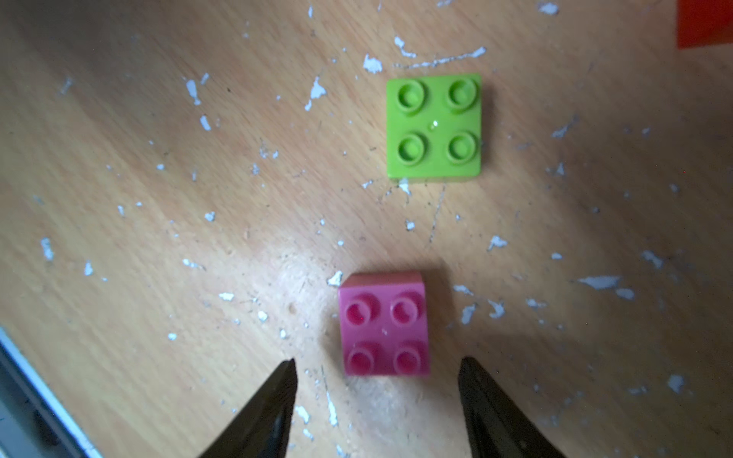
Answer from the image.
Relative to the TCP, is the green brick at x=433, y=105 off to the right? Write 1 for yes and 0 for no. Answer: 1
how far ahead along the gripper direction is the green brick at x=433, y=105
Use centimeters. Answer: 3.3 centimeters
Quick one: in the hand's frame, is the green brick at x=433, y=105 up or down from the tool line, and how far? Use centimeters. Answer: up by 8.3 centimeters
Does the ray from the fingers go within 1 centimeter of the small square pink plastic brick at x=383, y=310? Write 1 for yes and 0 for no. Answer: 0
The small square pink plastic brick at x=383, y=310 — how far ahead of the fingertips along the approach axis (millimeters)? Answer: 7 millimeters
